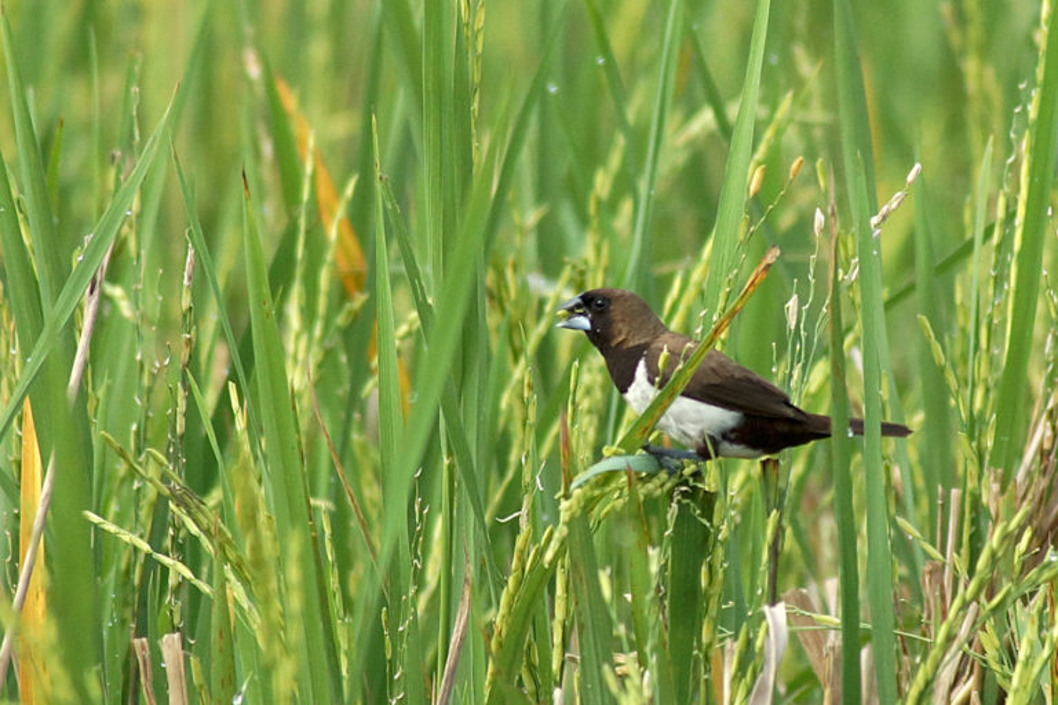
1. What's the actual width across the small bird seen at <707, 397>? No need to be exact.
Roughly 0.04 m.
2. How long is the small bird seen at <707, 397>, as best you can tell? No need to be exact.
Roughly 0.11 m.
